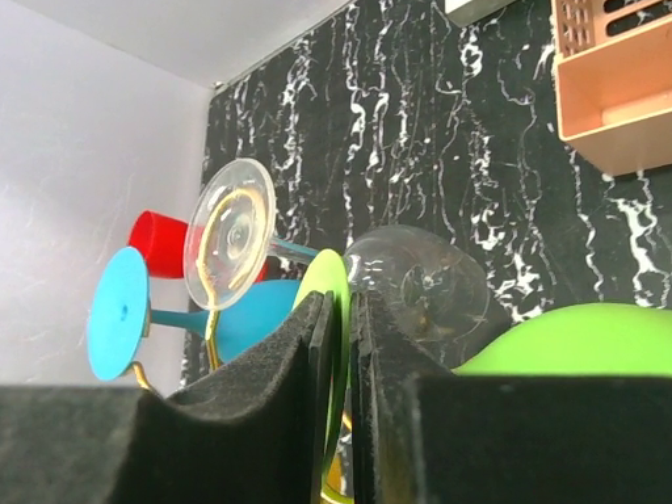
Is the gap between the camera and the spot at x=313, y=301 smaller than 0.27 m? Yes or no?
yes
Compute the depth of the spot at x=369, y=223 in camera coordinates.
The camera is 0.599 m from the spot at x=369, y=223.
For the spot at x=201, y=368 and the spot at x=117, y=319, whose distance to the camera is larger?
It would be the spot at x=201, y=368.
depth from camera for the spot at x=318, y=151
0.700 m from the camera.
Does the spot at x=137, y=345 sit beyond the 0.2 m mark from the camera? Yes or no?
yes
